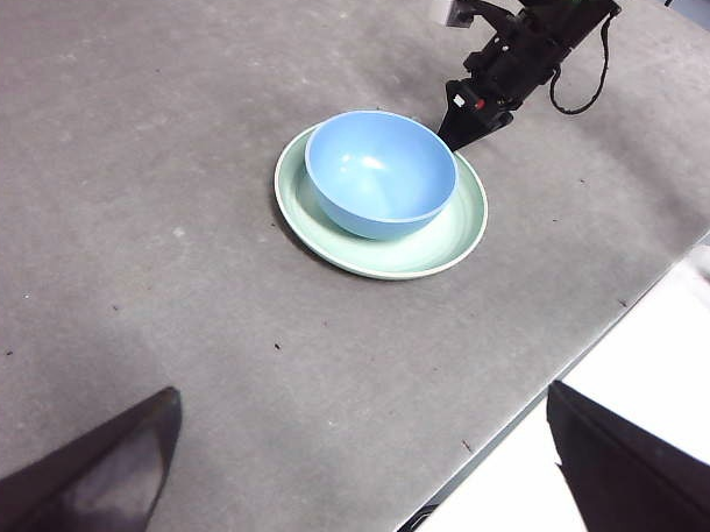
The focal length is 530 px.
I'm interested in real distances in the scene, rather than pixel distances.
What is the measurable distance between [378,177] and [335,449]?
0.267 metres

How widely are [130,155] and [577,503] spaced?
0.489 meters

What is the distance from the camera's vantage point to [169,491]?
1.097 ft

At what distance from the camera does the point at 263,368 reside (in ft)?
1.288

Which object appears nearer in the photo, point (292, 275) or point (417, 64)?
point (292, 275)

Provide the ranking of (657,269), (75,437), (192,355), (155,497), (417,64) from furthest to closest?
(417,64)
(657,269)
(192,355)
(75,437)
(155,497)

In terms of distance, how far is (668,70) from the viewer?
76.3cm

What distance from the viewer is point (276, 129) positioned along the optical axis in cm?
55.1

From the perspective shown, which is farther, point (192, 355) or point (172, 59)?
point (172, 59)

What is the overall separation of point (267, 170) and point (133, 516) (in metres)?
0.436

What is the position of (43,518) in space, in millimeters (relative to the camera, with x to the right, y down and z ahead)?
(-46, 38, 79)

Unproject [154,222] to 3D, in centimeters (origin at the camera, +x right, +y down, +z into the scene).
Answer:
(-17.1, -3.7, 45.5)

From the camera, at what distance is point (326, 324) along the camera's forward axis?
0.422m

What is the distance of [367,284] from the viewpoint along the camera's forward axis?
45.3 centimetres

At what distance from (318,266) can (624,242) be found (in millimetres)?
318

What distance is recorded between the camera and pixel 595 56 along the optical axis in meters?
0.753

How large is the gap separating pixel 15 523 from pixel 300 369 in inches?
12.83

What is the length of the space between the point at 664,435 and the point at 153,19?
67.4 cm

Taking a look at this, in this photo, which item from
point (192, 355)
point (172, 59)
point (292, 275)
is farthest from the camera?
point (172, 59)

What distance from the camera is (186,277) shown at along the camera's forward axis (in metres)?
0.428

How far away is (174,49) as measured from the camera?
0.601 meters

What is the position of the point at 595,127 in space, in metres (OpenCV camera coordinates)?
(0.295, -0.170, 0.649)

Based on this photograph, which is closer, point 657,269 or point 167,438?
point 167,438
